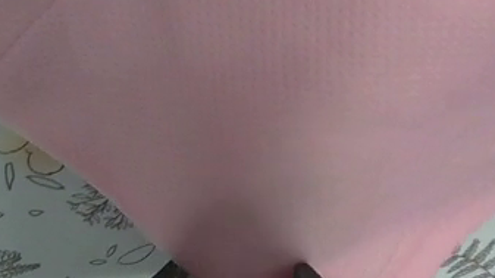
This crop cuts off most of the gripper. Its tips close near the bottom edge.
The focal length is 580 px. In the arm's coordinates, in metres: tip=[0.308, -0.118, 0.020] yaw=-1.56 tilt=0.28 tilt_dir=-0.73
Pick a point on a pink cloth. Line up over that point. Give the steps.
Pink cloth: pixel (304, 52)
Where the gripper would land: (239, 269)
Error right in the image ≈ 0.014 m
Error up in the image ≈ 0.059 m
Image right, in the arm's axes = (cos(yaw), sin(yaw)) = (cos(-1.56), sin(-1.56)) = (0.011, -1.000)
Image up, in the arm's axes = (-sin(yaw), cos(yaw)) = (1.000, 0.011)
Move = error right × image right + error up × image up = 0.014 × (0.011, -1.000) + 0.059 × (1.000, 0.011) = (0.059, -0.013) m
Target = tip + move = (0.308, -0.118) + (0.059, -0.013) = (0.367, -0.131) m
Distance to move = √(0.059² + (-0.013)²) = 0.060 m
Lined up to begin with (within 0.02 m)? 0.060 ≥ 0.02, so no
